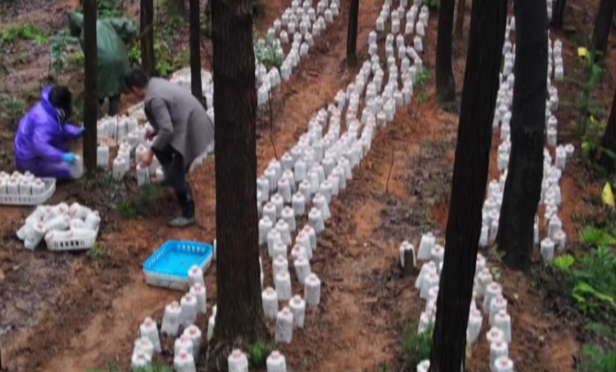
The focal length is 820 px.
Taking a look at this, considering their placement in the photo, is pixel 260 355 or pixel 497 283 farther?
pixel 497 283

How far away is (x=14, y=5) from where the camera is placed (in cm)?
1575

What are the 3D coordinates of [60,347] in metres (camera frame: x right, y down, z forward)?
(-1.85, 1.21, 6.22)

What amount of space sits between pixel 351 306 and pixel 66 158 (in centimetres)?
354

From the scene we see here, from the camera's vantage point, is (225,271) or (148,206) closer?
(225,271)

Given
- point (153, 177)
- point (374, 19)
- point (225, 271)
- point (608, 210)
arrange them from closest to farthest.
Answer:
point (225, 271), point (153, 177), point (608, 210), point (374, 19)

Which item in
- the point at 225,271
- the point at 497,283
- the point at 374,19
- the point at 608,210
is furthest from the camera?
the point at 374,19

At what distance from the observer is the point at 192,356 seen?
224 inches

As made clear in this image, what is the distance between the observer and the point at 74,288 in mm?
6942

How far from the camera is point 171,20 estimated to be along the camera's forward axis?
1416 cm

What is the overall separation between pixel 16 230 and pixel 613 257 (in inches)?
245

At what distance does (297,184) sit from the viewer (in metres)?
8.70

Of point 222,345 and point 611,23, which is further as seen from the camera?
point 611,23

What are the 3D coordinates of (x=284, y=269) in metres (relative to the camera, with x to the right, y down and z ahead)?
(-0.19, 0.68, 6.82)

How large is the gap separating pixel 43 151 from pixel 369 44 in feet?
23.8

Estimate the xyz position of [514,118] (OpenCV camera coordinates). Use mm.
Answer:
(1989, -656, 7898)

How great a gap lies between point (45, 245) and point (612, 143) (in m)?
7.95

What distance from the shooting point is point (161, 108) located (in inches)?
295

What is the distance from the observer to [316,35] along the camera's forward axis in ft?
47.8

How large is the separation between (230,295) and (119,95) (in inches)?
216

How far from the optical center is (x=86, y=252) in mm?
7493

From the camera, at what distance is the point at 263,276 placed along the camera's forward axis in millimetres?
7130

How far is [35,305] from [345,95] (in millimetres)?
6247
